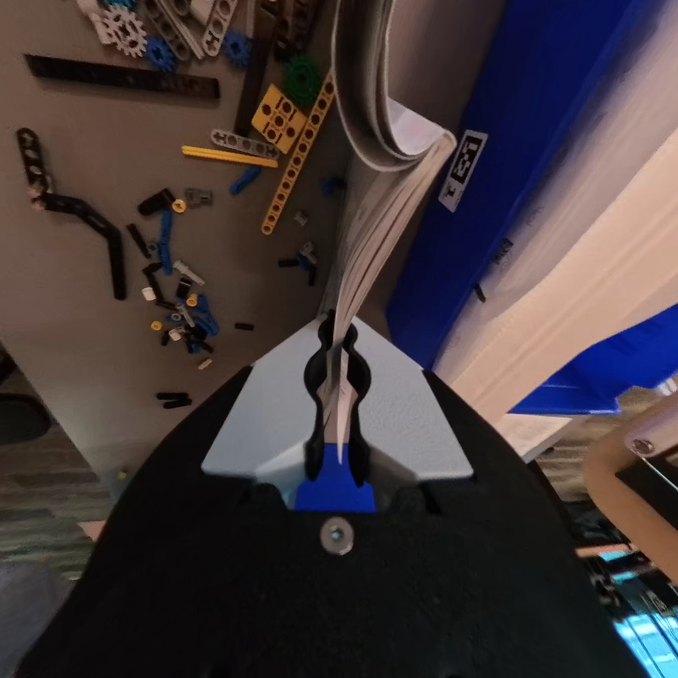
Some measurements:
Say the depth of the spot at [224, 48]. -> About 142 millimetres
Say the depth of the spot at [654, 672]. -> About 4034 millimetres
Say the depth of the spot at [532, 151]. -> About 112 millimetres
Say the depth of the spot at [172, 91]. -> About 150 millimetres
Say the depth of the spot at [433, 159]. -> About 76 millimetres
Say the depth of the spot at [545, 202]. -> About 111 millimetres
